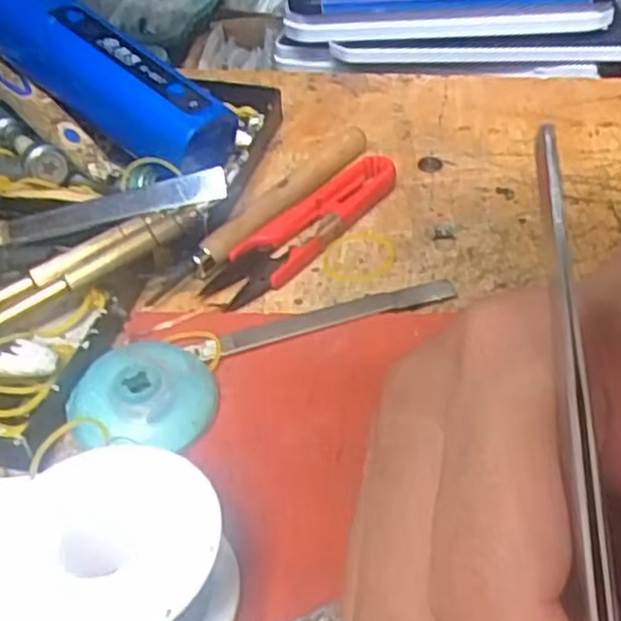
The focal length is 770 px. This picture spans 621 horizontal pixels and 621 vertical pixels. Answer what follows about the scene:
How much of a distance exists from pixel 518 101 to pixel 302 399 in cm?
21.0

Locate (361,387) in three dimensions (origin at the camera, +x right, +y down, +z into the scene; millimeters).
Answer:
(16, 24, 242)

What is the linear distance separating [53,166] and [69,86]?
39 mm

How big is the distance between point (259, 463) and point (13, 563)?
2.89 inches

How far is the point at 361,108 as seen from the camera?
37.2cm

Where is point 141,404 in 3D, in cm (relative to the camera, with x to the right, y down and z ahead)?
(-5.0, 2.8, 22.8)

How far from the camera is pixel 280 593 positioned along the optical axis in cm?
19.6

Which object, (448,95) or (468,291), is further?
(448,95)

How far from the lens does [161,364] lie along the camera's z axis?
0.789 ft

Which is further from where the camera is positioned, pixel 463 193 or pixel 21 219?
pixel 463 193

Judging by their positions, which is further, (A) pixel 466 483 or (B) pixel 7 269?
(B) pixel 7 269

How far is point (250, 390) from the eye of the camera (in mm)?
245

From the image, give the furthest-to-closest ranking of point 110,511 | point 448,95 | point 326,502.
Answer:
point 448,95 → point 326,502 → point 110,511

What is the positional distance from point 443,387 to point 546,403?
0.025 metres

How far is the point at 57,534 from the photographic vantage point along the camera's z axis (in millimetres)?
180

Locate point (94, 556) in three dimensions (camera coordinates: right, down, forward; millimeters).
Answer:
(-49, 56, 175)

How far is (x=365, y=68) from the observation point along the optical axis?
40.7 centimetres

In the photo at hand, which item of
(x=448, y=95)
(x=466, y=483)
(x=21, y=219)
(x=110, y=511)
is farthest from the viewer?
(x=448, y=95)

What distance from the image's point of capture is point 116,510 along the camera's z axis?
0.603 ft

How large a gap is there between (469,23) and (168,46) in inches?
12.42

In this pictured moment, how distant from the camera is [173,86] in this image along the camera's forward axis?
31.3 centimetres

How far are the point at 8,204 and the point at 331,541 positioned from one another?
0.182m

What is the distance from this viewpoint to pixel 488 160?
338 mm
